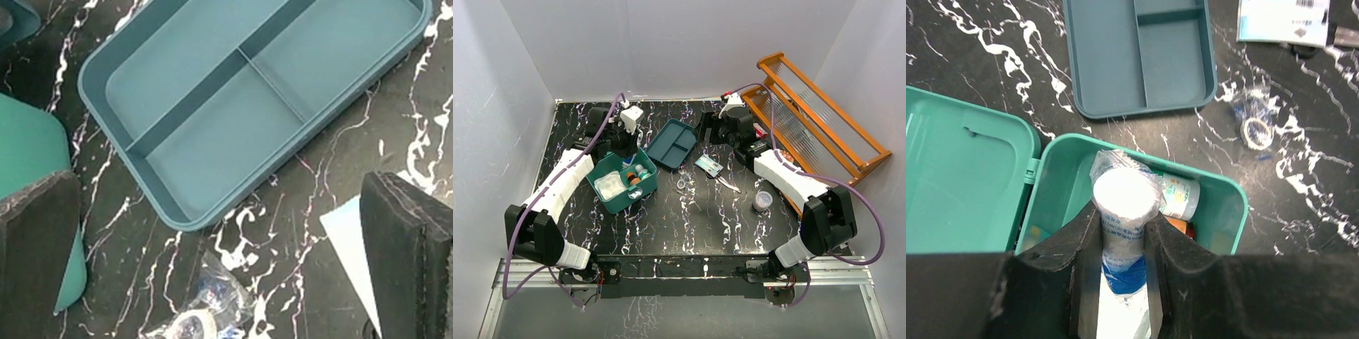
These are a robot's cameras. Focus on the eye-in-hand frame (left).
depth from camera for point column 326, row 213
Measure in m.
roughly 0.34m
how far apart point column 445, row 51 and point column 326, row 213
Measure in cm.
roughly 12cm
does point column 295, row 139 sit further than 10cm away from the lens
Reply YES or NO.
YES
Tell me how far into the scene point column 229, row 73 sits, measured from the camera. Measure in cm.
roughly 38cm
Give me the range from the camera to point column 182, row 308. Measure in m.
roughly 0.36m
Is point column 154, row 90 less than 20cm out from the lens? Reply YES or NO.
NO
